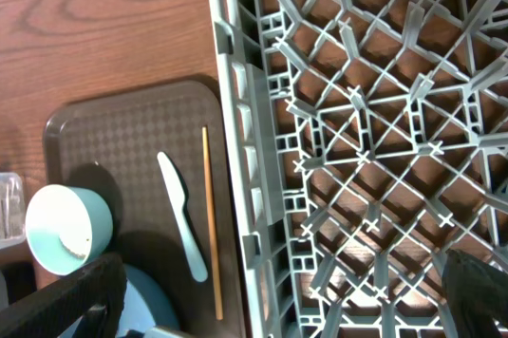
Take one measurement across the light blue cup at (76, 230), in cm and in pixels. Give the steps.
Physical size ≈ 12.1 cm
Edges: (26, 230), (111, 230)
Apparent size = 111 - 26 = 85 px
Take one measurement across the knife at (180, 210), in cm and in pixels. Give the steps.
Physical size ≈ 16.9 cm
Edges: (164, 153), (202, 281)
Apparent size = √((202 - 164)² + (281 - 153)²) = 134 px
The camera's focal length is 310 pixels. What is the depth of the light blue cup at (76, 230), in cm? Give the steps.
Distance = focal length × physical size / apparent size = 310 × 12.1 / 85 = 44.1 cm
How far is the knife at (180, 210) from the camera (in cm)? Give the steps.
Distance = focal length × physical size / apparent size = 310 × 16.9 / 134 = 39.1 cm
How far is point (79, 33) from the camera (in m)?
0.442
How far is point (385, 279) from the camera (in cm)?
25.7
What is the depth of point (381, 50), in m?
0.314
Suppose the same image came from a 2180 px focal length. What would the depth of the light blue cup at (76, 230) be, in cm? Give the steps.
Distance = focal length × physical size / apparent size = 2180 × 12.1 / 85 = 310.3 cm
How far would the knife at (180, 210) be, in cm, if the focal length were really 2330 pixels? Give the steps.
Distance = focal length × physical size / apparent size = 2330 × 16.9 / 134 = 293.9 cm
